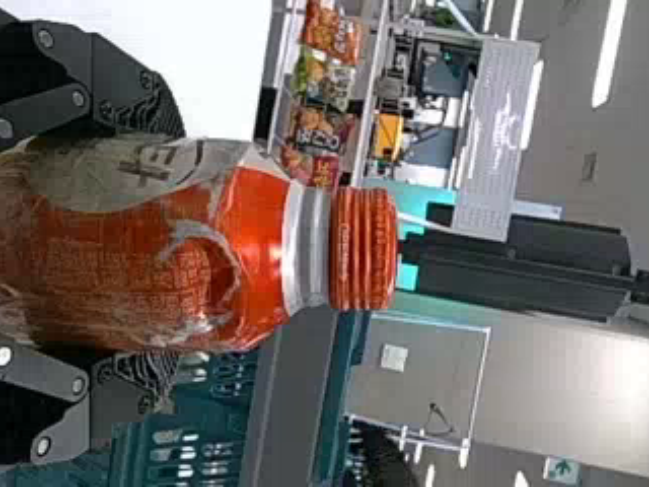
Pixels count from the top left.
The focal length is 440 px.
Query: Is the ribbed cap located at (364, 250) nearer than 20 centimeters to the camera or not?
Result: yes
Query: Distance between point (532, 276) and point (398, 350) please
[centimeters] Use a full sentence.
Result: The distance separating point (532, 276) and point (398, 350) is roughly 98.8 centimeters.
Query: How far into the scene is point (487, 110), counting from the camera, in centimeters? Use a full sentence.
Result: Point (487, 110) lies at roughly 148.6 centimeters from the camera.
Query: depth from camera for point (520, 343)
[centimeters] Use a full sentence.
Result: From where the picture was taken, point (520, 343) is about 218.6 centimeters away.
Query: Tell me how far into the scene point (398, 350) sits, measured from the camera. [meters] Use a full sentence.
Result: The z-distance from the camera to point (398, 350) is 2.280 meters.
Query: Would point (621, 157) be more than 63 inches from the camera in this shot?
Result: yes
